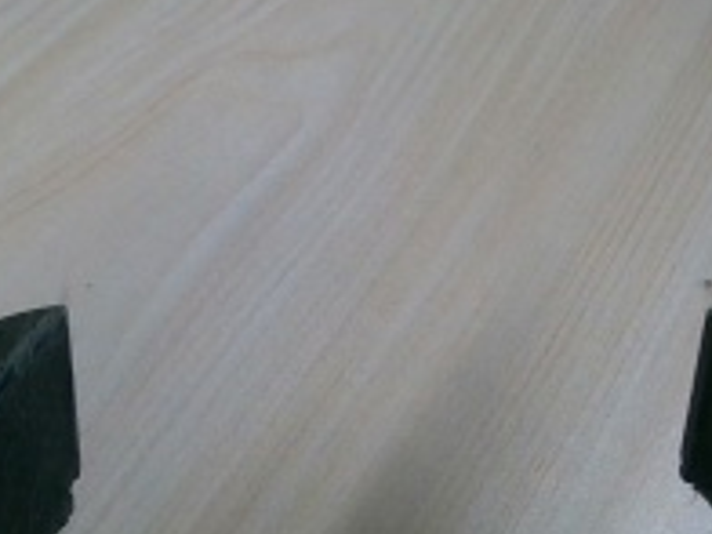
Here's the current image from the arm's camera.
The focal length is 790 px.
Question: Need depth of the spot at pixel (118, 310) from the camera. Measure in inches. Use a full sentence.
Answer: Measured from the camera, the spot at pixel (118, 310) is 6.0 inches away.

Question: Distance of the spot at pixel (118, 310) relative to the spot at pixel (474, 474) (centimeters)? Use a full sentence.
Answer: A straight line from the spot at pixel (474, 474) to the spot at pixel (118, 310) would be 7.5 centimeters long.

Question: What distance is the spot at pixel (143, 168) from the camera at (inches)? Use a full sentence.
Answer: From the lens, the spot at pixel (143, 168) is about 6.7 inches away.

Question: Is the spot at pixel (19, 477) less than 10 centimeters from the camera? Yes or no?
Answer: yes

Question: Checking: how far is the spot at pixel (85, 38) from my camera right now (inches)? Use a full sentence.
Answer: From where the picture was taken, the spot at pixel (85, 38) is about 7.3 inches away.

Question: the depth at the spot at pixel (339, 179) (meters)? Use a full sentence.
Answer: Seen from the camera, the spot at pixel (339, 179) lies at a depth of 0.175 meters.

